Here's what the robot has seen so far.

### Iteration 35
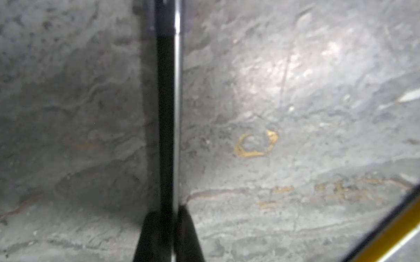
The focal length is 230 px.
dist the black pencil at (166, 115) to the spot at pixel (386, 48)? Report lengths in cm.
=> 6.3
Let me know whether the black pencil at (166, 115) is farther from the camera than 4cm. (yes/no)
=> Yes
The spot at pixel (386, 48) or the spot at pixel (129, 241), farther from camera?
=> spot at pixel (129, 241)
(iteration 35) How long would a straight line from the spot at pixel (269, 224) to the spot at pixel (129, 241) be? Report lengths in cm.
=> 5.9

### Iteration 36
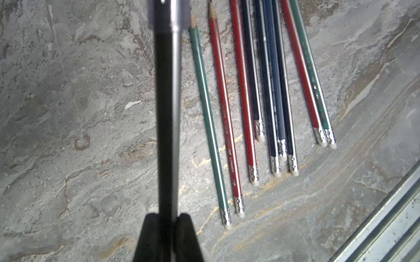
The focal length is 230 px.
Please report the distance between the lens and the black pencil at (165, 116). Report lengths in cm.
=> 7.0
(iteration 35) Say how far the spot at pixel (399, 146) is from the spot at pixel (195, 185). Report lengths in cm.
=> 7.0

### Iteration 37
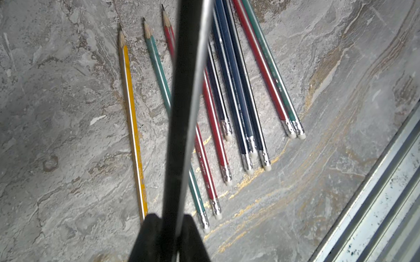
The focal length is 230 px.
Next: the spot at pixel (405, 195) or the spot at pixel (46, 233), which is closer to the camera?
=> spot at pixel (46, 233)
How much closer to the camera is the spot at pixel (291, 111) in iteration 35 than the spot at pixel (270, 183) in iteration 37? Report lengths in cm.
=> 16.8

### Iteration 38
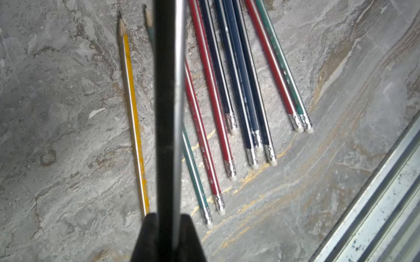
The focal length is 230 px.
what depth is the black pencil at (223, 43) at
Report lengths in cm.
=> 20.0
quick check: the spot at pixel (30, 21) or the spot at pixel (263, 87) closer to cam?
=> spot at pixel (30, 21)

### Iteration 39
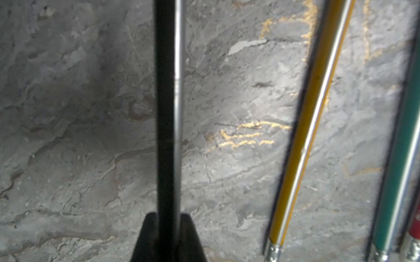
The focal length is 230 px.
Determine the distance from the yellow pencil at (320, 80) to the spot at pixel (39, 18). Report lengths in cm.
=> 11.5
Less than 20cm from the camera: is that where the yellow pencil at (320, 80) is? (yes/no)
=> Yes
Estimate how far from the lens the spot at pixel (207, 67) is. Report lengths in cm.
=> 9.7
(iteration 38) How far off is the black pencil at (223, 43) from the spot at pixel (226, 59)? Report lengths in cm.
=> 1.3
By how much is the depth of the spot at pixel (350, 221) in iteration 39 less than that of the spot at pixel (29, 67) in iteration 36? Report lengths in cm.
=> 2.2
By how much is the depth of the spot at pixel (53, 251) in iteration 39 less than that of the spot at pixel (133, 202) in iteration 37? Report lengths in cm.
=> 5.6
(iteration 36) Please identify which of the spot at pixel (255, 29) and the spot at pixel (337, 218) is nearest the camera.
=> spot at pixel (255, 29)
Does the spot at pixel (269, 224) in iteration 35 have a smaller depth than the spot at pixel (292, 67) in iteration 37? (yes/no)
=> Yes
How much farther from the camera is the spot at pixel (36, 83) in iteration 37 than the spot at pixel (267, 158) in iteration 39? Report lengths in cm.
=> 5.1
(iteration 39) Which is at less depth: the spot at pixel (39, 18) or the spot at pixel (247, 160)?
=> spot at pixel (39, 18)
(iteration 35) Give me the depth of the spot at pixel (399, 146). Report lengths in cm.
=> 9.2
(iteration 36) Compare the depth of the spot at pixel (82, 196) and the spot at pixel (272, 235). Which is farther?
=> spot at pixel (272, 235)
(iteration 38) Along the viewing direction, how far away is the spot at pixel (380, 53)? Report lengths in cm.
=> 24.8
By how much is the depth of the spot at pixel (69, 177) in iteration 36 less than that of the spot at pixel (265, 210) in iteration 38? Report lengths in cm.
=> 5.4
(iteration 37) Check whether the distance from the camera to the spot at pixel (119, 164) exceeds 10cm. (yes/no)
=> Yes
